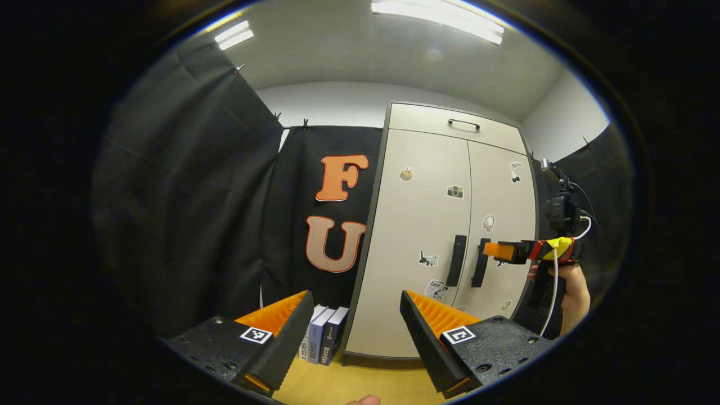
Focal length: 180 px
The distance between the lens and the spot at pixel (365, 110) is 168.8 cm.
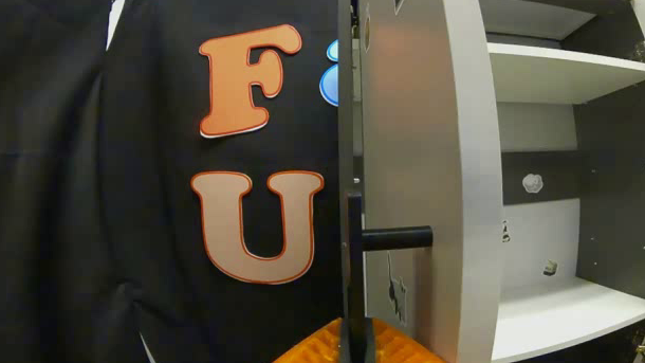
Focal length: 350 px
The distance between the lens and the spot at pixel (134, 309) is 76.3 cm.
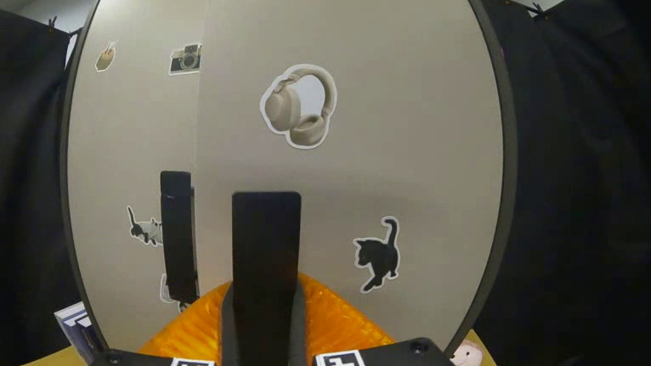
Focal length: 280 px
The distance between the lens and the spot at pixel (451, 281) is 16.8 cm.
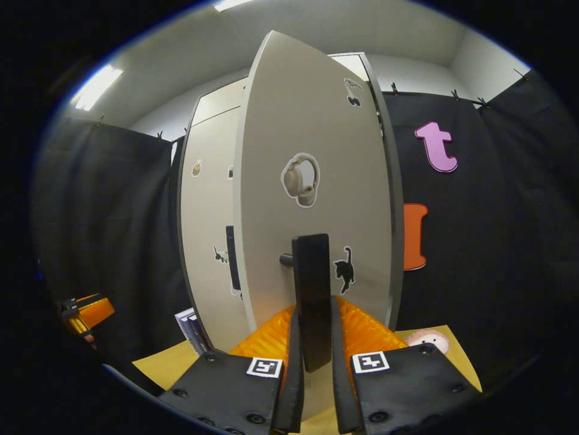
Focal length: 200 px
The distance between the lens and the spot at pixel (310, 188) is 13.6 cm.
